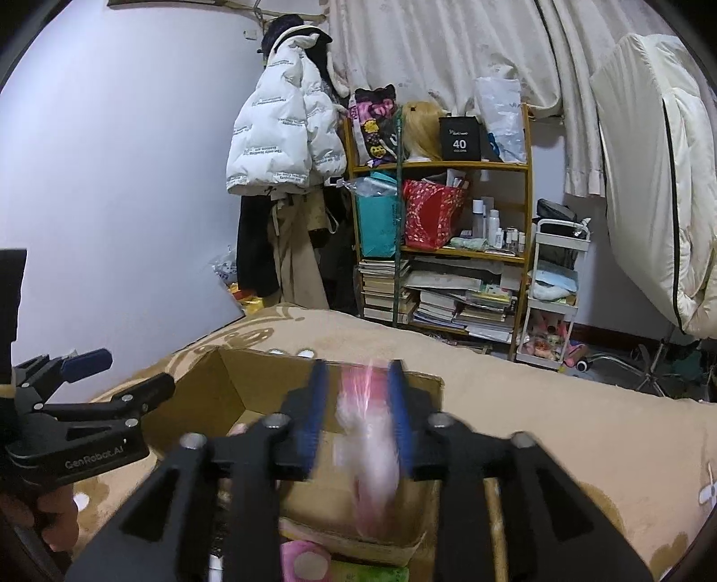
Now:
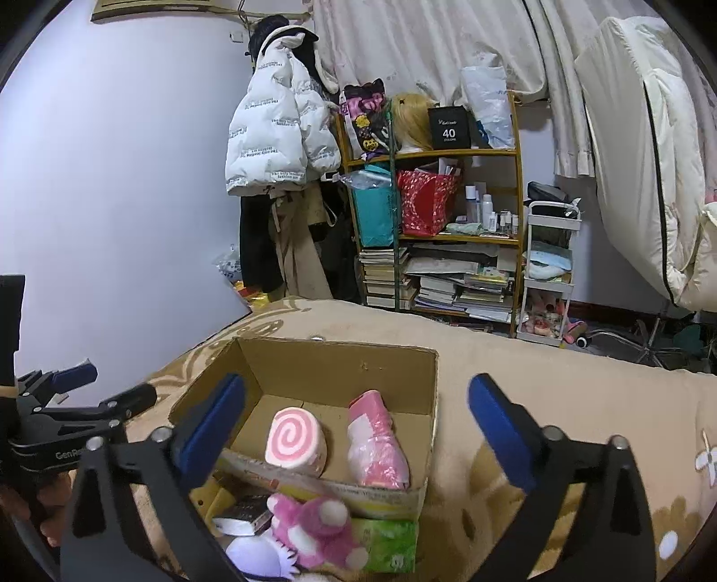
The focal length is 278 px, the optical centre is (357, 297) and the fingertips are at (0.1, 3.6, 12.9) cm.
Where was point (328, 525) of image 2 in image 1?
[305, 578]
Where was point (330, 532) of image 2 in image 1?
out of view
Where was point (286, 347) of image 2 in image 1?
[271, 361]
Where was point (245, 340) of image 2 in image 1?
[227, 350]
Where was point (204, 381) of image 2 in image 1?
[180, 391]
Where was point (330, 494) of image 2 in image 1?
[311, 537]
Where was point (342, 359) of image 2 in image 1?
[332, 378]
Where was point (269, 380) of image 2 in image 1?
[251, 394]
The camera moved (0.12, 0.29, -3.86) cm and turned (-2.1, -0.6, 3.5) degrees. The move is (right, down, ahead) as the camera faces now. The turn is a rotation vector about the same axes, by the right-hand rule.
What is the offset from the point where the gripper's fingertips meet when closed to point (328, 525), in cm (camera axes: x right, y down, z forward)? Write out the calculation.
Match in image 1: (305, 578)
Lens distortion: too large to triangulate
Estimated depth ≈ 13.6 cm
Right of the camera ≈ -1.9 cm
Down from the camera ≈ 15.1 cm
Offset = (right, down, depth) − fingertips = (-1.9, 15.1, 13.6) − (0.1, 3.6, 12.9) = (-2.0, 11.5, 0.7) cm
Would closing now pinch that exact spot? no
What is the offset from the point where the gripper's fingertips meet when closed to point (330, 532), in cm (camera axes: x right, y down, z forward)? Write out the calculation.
Match in image 1: out of view, so can't triangulate
Estimated depth ≈ 13.4 cm
Right of the camera ≈ -1.8 cm
Down from the camera ≈ 15.6 cm
Offset = (right, down, depth) − fingertips = (-1.8, 15.6, 13.4) − (0.1, 3.6, 12.9) = (-1.9, 12.0, 0.5) cm
Would closing now pinch that exact spot? no
